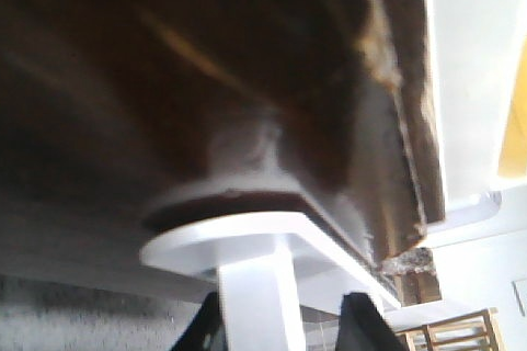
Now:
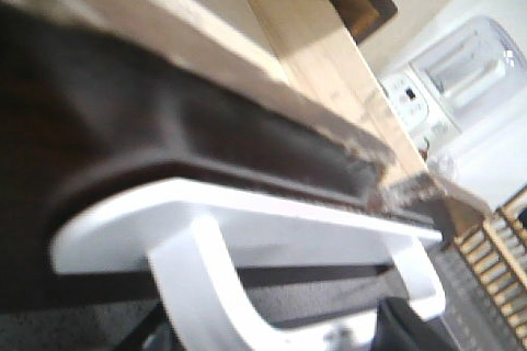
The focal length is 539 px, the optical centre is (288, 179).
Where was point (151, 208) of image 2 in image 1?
moved
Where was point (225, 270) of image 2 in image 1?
moved
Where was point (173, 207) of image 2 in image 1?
moved
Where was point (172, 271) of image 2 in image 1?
moved
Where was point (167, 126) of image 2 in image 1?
moved
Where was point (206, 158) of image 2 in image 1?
moved
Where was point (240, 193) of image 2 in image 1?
moved
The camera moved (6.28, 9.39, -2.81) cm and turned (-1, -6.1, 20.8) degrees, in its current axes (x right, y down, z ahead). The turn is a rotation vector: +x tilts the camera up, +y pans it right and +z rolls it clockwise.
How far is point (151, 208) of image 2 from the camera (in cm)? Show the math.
In image 1: it moved, so can't triangulate
Depth ≈ 8.5 cm
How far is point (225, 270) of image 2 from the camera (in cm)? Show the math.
In image 1: it moved, so can't triangulate
Depth ≈ 9.8 cm
